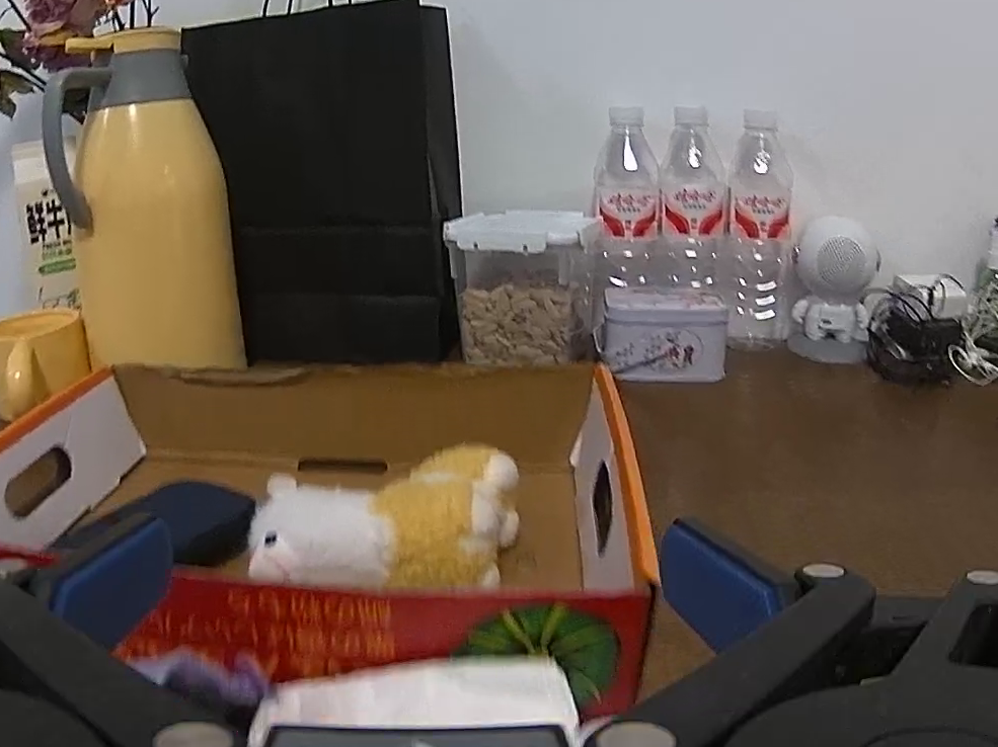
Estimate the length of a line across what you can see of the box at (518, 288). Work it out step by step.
Physical size: about 11.3 cm
Endpoints: (457, 288), (591, 288)
Size in pixels = 591 - 457 = 134 px
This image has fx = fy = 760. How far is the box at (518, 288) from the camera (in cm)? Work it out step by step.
Distance = focal length * physical size / size in pixels = 760 * 11.3 / 134 = 64.1 cm
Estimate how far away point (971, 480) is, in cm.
39.0
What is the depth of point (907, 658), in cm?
6.2
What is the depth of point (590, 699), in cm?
24.4
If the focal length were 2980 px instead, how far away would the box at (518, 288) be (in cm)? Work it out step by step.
Distance = focal length * physical size / size in pixels = 2980 * 11.3 / 134 = 251.3 cm
